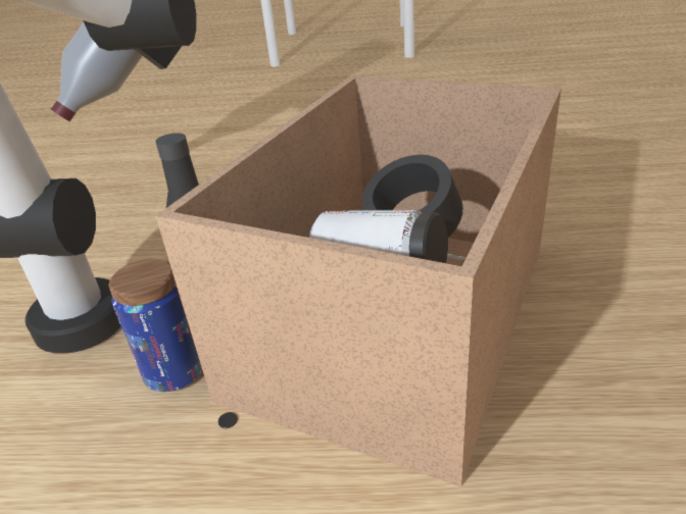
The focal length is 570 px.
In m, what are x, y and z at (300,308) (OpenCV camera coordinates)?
(-0.033, 0.040, 0.447)

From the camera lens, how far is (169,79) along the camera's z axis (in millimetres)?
1593

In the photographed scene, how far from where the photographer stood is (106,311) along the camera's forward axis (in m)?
0.671

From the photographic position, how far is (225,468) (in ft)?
1.698

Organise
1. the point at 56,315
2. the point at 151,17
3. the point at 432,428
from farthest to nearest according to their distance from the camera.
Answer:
the point at 56,315 → the point at 151,17 → the point at 432,428

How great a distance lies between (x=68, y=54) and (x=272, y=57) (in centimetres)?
86.1

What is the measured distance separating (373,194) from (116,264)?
16.18 inches

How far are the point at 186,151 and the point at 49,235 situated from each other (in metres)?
0.165

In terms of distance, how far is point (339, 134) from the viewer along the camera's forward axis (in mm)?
717

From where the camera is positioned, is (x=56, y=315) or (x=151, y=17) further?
(x=56, y=315)

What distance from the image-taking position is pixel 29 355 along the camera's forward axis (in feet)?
2.198

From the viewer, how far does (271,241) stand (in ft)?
1.380

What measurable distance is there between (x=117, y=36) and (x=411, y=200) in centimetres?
41.3

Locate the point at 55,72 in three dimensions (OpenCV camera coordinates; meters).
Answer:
(-0.876, -0.562, 1.750)

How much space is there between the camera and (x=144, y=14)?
0.569 metres

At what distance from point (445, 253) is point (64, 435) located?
412 millimetres

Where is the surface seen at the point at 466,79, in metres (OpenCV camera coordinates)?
(0.300, -0.434, 1.386)

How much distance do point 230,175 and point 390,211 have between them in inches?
5.97

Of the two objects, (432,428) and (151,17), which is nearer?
(432,428)

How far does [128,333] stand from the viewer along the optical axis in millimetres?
558

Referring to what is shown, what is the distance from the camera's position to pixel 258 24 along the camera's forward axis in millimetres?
2096

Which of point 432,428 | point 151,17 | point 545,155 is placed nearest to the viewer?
point 432,428
